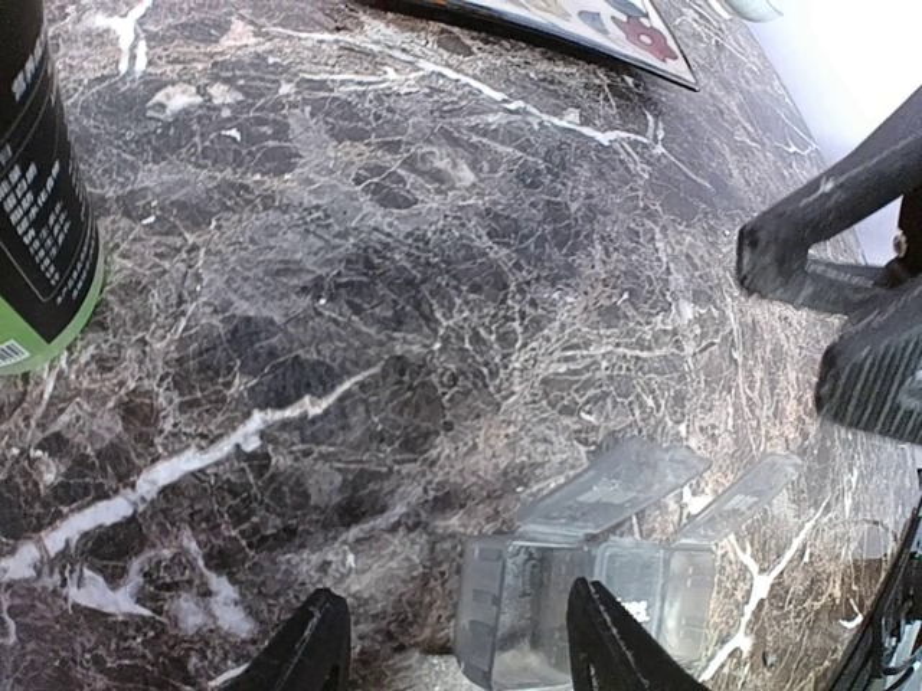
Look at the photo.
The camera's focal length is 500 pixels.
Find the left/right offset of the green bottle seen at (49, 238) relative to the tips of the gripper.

Left: 2.6 in.

